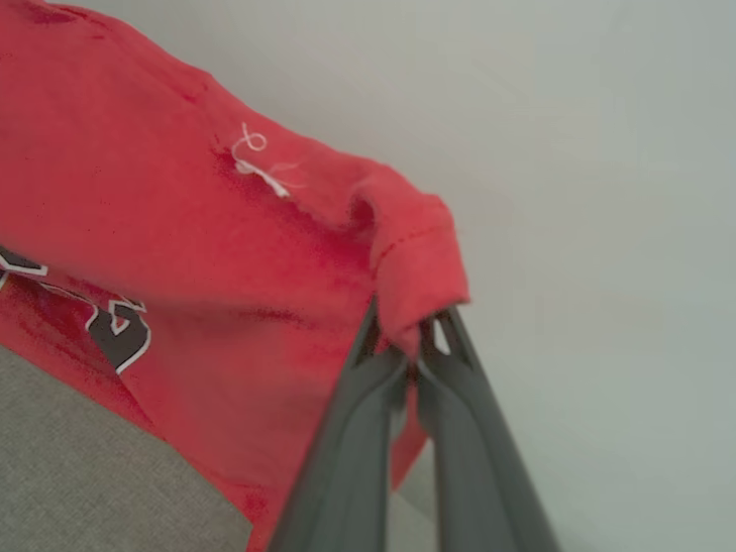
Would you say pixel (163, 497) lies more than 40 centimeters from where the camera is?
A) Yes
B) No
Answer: B) No
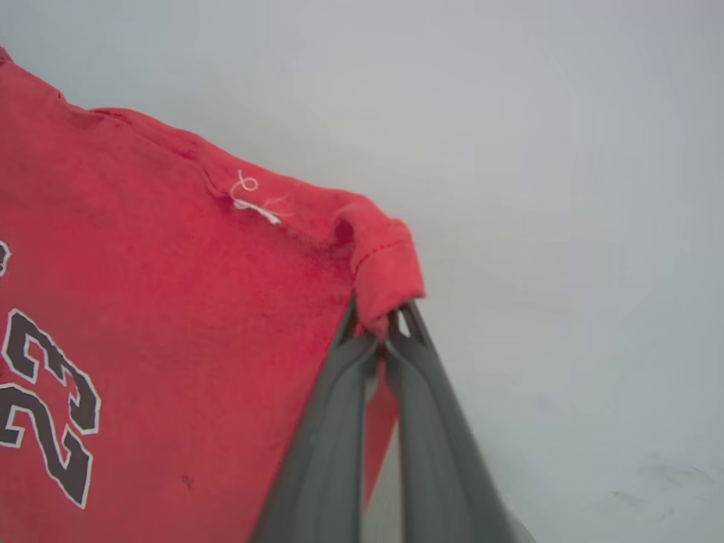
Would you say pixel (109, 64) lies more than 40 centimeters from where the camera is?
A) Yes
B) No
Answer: A) Yes
